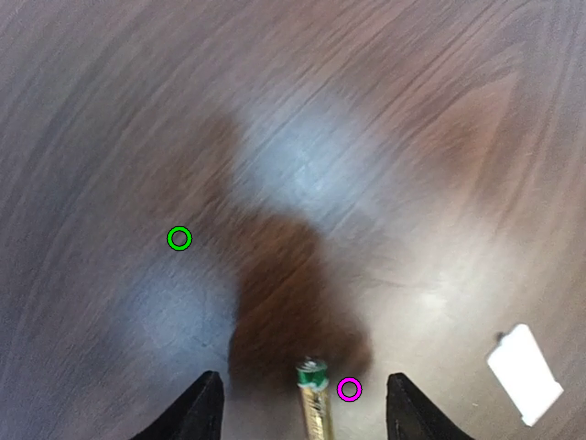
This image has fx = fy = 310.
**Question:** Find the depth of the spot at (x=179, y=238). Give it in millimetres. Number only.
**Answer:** 104

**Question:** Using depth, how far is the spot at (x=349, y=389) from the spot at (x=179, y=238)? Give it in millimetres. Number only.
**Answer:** 85

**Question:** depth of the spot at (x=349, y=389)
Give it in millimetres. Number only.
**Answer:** 108

